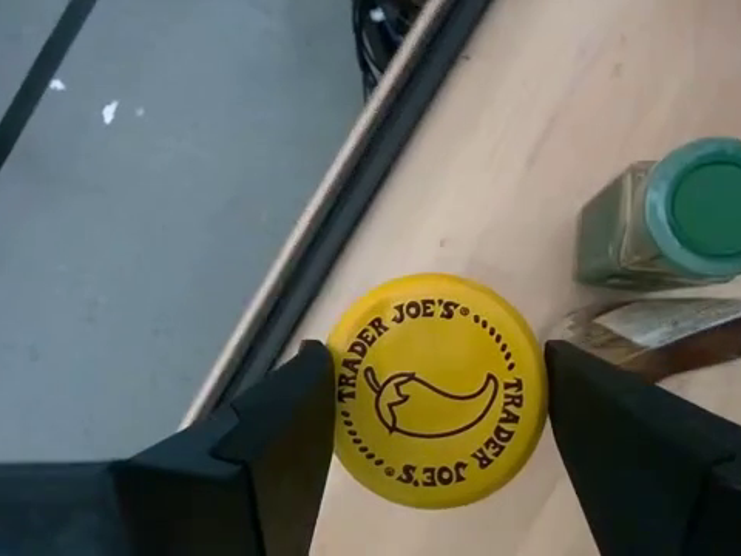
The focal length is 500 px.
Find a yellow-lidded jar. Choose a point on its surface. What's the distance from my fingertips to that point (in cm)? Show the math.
Where the fingertips would meet: at (441, 370), depth ≈ 11.0 cm
Yellow-lidded jar: at (433, 391), depth ≈ 9.7 cm
Ahead = object depth - fingertip depth = 9.7 - 11.0 = -1.3 cm
Right of the fingertips ≈ -0.3 cm
Down from the fingertips ≈ 0.2 cm
Straight-line distance = √(ahead² + right² + down²) = √((-1.3)² + (-0.3)² + 0.2²) = 1.3 cm
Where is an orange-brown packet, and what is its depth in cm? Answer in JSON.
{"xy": [692, 328], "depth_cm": 14.6}
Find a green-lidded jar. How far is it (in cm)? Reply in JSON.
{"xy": [692, 212], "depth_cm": 14.9}
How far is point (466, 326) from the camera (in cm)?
9.8
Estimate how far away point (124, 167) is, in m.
1.193
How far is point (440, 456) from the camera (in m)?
0.096
